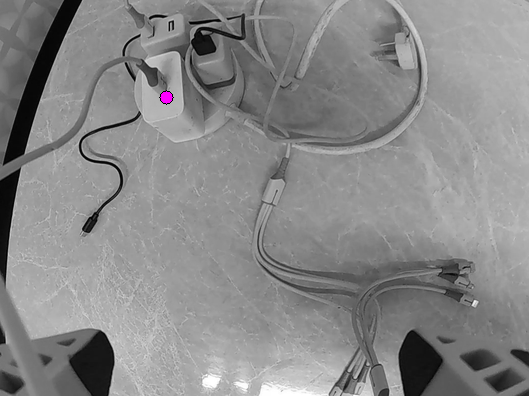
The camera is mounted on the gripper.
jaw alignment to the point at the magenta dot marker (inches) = left by 1.7; up by 1.2
